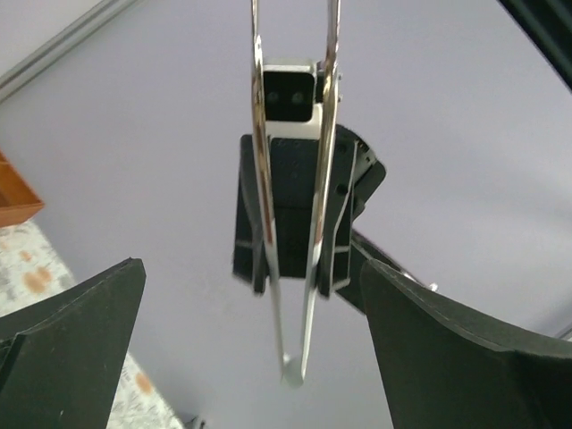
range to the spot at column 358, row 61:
74.3cm
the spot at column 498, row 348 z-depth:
7.1cm
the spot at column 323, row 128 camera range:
28.1cm
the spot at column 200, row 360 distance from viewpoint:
72.0cm
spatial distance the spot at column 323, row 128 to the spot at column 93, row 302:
21.5cm
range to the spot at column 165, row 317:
71.8cm
